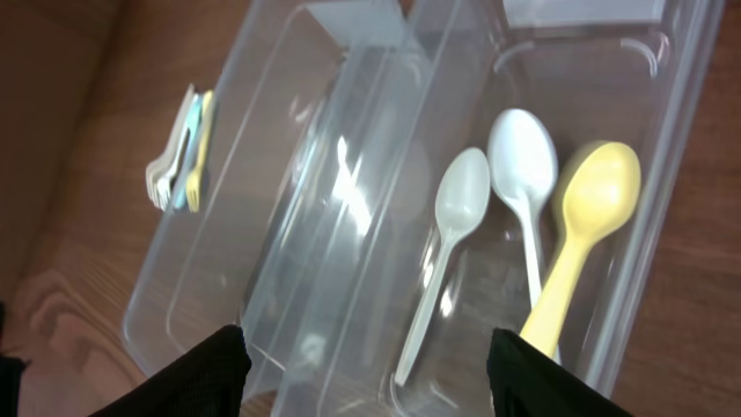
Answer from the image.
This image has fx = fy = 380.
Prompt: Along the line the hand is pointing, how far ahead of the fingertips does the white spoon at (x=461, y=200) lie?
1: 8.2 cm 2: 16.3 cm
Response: 2

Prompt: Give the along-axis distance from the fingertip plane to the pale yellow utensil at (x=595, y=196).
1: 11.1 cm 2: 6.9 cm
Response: 1

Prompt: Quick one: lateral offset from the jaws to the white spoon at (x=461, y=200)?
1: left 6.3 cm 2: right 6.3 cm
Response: 2

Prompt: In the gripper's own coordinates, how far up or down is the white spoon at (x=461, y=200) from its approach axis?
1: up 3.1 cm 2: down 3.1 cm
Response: 2

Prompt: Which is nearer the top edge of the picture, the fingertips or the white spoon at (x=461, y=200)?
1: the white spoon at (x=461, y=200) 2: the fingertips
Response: 1

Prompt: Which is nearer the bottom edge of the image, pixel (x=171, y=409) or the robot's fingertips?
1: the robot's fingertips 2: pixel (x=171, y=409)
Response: 2

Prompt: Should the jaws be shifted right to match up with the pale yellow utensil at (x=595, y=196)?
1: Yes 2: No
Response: 1

